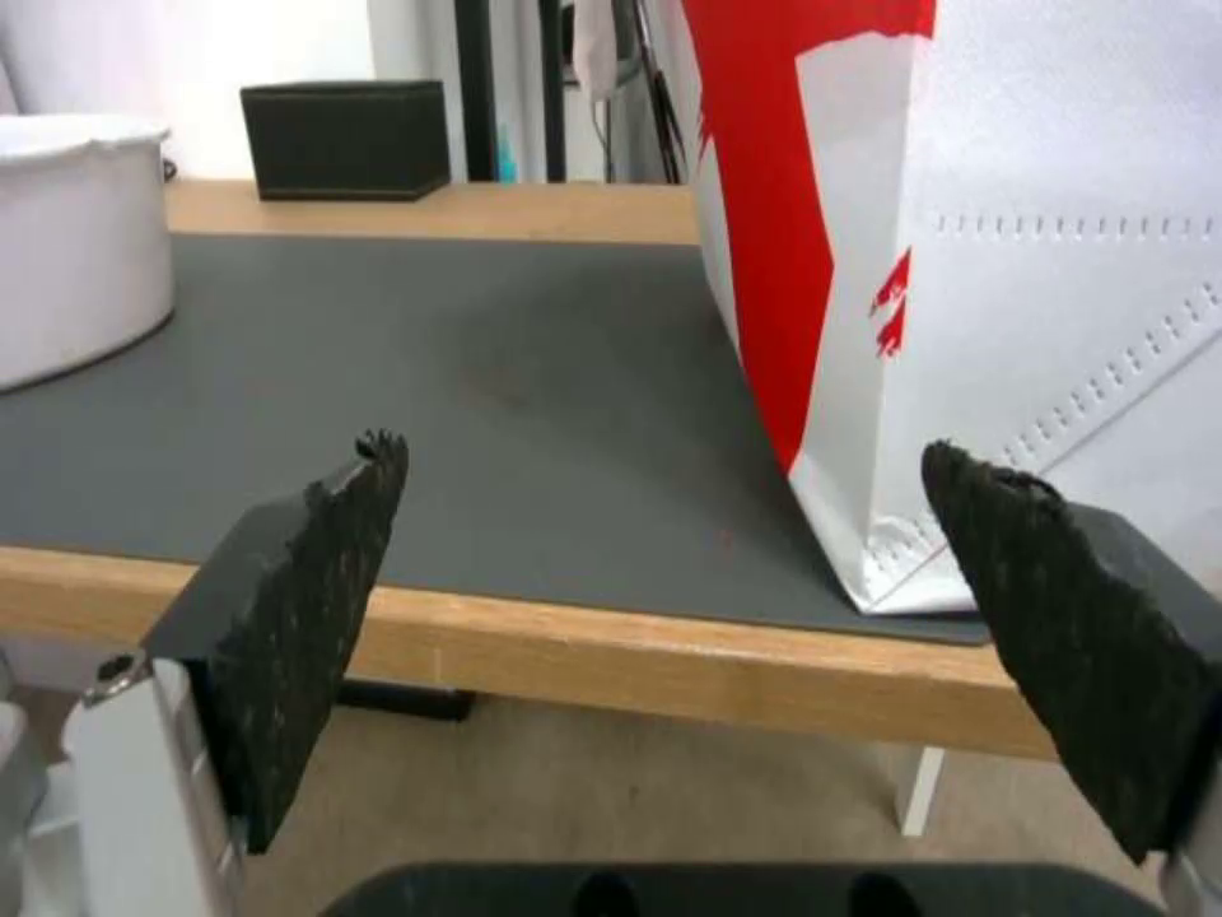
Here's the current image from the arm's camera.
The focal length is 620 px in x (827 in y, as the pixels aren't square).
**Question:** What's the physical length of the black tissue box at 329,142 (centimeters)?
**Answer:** roughly 22.7 cm

